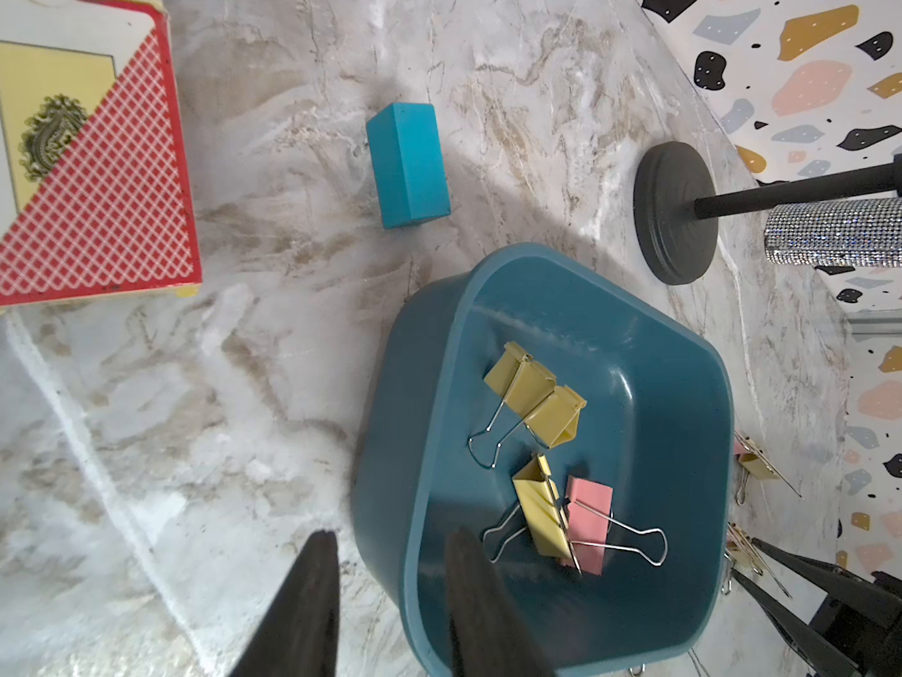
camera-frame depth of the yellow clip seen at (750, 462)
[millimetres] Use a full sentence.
The camera sees the yellow clip seen at (750, 462) at a depth of 430 mm.
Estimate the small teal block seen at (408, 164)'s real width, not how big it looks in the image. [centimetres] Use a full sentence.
The small teal block seen at (408, 164) is approximately 3.4 cm in width.
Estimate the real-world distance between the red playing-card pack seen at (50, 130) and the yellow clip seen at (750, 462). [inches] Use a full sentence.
Between the red playing-card pack seen at (50, 130) and the yellow clip seen at (750, 462), the distance is 22.9 in.
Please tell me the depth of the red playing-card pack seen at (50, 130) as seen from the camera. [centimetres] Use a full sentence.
The red playing-card pack seen at (50, 130) is at a depth of 13.3 cm.
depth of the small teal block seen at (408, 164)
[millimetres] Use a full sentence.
Looking through the camera, the small teal block seen at (408, 164) is about 199 mm away.
